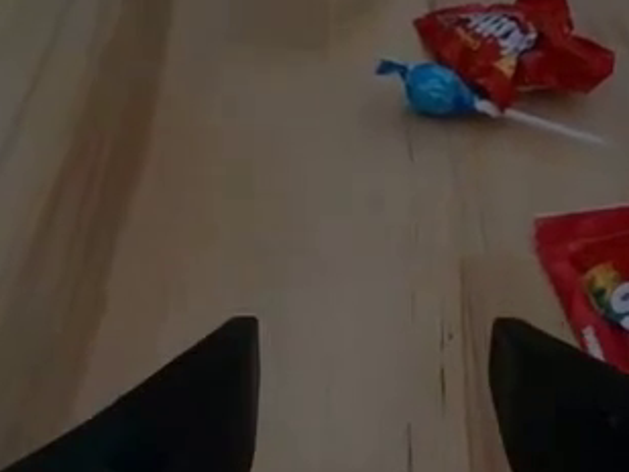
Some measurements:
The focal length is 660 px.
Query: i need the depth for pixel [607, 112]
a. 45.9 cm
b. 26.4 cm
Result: b
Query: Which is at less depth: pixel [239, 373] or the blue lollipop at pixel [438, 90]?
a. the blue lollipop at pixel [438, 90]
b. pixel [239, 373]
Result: b
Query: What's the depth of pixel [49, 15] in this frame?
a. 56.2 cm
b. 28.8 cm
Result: b
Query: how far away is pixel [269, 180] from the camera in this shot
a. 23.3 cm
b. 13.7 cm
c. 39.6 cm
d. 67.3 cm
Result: a
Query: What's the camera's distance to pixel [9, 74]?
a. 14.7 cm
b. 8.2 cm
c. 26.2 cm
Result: c
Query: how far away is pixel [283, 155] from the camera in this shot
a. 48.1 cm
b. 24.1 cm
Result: b
